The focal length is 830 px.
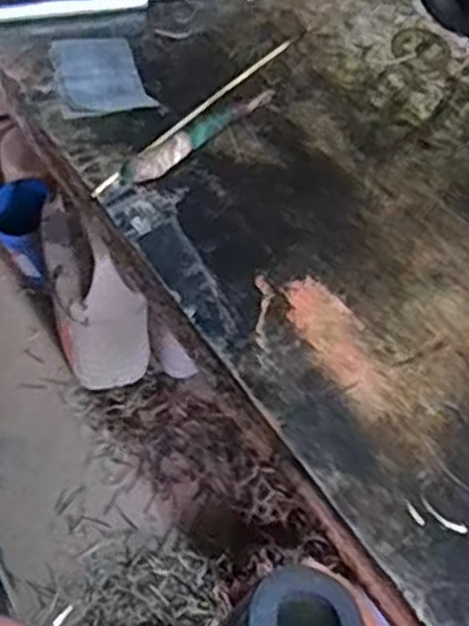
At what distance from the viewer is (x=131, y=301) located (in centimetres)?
87.3

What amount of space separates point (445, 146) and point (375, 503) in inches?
10.39

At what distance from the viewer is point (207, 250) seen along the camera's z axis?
51.6 cm

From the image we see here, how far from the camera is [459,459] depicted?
18.34 inches

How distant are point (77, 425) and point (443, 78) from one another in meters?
0.599

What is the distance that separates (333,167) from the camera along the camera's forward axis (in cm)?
56.0

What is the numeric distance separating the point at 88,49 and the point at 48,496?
22.03 inches

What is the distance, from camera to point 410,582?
427 mm

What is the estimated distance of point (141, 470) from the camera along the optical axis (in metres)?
0.976

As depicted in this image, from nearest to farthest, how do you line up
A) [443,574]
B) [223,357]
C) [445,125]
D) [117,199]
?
[443,574] < [223,357] < [117,199] < [445,125]

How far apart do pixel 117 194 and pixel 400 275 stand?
7.35 inches

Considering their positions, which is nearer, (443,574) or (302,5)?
(443,574)

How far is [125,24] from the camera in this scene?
0.604 meters

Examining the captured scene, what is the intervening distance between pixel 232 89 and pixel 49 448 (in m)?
0.559

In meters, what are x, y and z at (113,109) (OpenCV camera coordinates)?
(-0.084, -0.141, 0.562)

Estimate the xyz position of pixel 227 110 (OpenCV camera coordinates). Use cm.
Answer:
(-0.6, -14.0, 56.9)

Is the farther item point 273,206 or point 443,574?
point 273,206

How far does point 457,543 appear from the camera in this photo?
442 millimetres

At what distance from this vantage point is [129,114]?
0.563 m

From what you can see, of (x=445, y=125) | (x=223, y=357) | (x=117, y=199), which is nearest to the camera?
(x=223, y=357)

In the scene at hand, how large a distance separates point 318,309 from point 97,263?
37.9 centimetres

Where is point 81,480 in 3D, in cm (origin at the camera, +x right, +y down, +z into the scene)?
(-18.1, 19.8, 96.8)

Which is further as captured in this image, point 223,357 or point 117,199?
point 117,199
